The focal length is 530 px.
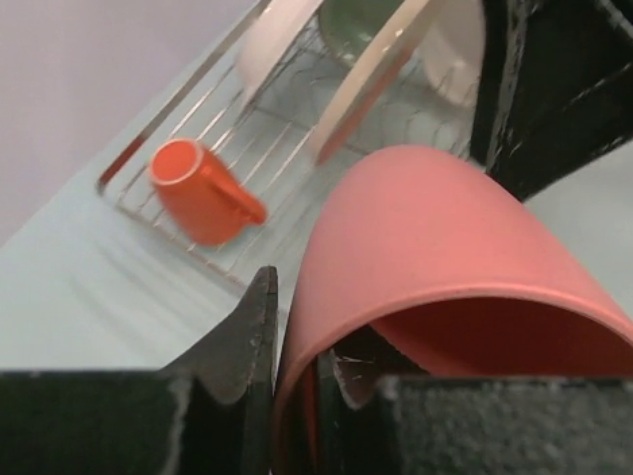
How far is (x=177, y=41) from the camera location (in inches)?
28.93

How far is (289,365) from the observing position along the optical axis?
0.272ft

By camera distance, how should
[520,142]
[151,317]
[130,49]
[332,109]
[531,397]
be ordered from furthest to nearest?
[130,49], [151,317], [332,109], [520,142], [531,397]

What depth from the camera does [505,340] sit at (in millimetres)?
152

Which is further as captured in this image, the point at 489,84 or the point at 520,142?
the point at 489,84

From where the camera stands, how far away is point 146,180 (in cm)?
66.5

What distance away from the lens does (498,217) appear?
0.383 feet

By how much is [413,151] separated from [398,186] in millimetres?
30

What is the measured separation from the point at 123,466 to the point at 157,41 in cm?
76.5

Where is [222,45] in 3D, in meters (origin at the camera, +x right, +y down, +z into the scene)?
(-0.116, -0.235, 0.632)

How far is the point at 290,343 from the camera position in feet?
0.301

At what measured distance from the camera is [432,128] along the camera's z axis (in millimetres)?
592

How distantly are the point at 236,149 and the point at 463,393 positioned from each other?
0.642 meters

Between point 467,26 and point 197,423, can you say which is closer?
point 197,423

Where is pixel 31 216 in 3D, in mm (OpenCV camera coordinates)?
(-382, -28, 692)

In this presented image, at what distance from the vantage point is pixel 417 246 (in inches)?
4.10

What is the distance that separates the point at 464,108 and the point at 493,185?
480 millimetres

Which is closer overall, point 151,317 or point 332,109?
point 332,109

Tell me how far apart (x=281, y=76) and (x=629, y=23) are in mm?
541

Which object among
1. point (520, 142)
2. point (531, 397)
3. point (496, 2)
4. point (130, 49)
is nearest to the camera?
point (531, 397)

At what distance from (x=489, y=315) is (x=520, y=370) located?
1.8cm

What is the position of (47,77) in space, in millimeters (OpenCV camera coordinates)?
(-325, -194, 620)

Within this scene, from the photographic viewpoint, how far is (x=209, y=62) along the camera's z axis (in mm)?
622
